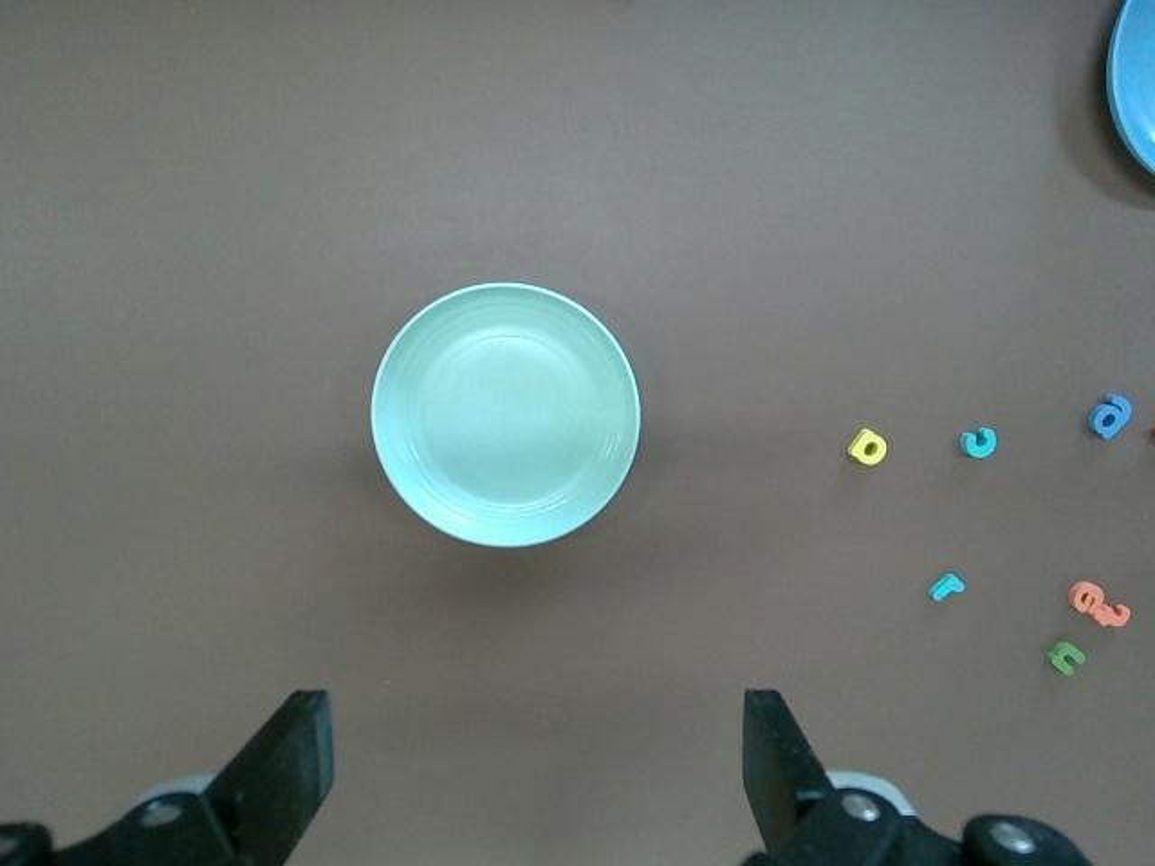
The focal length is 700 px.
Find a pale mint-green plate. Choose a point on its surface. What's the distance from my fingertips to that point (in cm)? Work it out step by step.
Where the fingertips would meet: at (539, 705), depth ≈ 16.4 cm
Pale mint-green plate: at (508, 410), depth ≈ 53.4 cm
Forward = object depth - fingertip depth = 53.4 - 16.4 = 37.0 cm
Right of the fingertips ≈ -4.7 cm
Down from the fingertips ≈ -8.5 cm
Total distance = √(forward² + right² + down²) = √(37.0² + (-4.7)² + (-8.5)²) = 38.3 cm
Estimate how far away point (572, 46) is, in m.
0.497
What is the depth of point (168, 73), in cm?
48.9
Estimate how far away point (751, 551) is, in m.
0.568
